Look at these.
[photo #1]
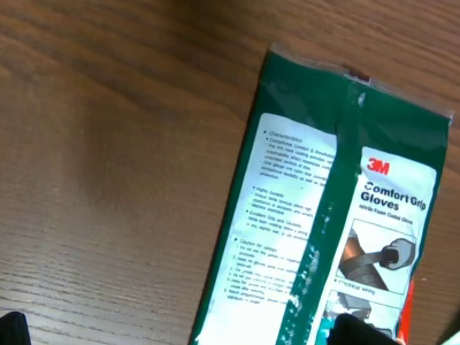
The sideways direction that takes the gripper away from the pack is left.
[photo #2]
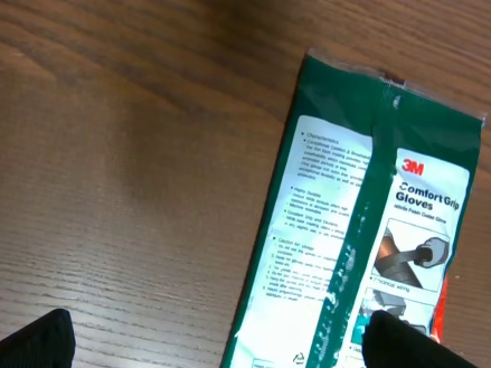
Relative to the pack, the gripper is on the left.
